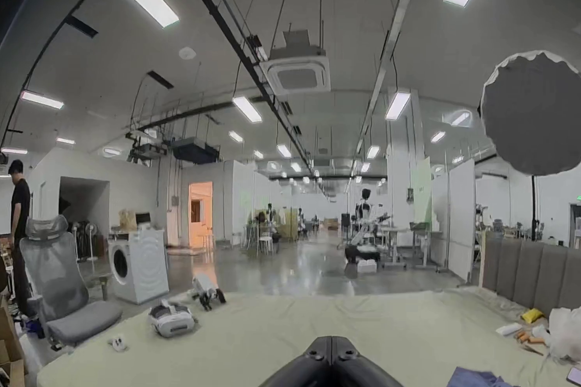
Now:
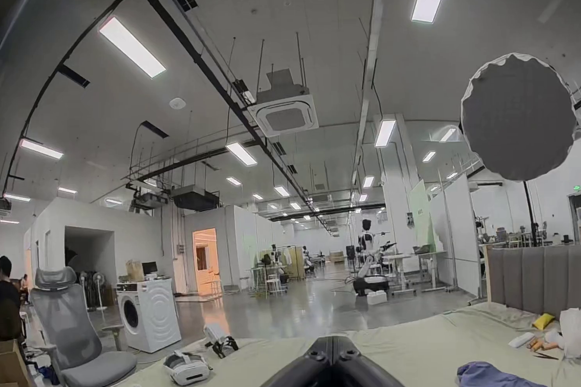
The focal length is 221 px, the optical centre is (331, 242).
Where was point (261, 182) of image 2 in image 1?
[264, 140]
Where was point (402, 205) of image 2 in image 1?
[404, 180]
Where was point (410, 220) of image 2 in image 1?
[410, 195]
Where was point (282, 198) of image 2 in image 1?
[283, 159]
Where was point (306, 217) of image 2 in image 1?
[305, 180]
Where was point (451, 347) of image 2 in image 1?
[440, 325]
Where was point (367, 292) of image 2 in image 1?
[358, 260]
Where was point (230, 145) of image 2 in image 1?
[236, 99]
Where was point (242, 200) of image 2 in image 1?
[243, 157]
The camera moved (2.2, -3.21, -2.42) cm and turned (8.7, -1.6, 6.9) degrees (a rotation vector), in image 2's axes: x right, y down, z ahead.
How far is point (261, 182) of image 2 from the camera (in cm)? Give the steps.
Same point in image 1: (264, 140)
Lens distortion: too large to triangulate
Depth by eye ≈ 789.9 cm
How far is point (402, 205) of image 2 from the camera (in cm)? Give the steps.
Same point in image 1: (404, 180)
Lens distortion: small
Corrected for the turn = (404, 180) rotated by (-8.7, 1.6, -6.9) degrees = (403, 206)
Shift in x = 403 − 402 = 1 px, too small to triangulate
Depth by eye ≈ 629.3 cm
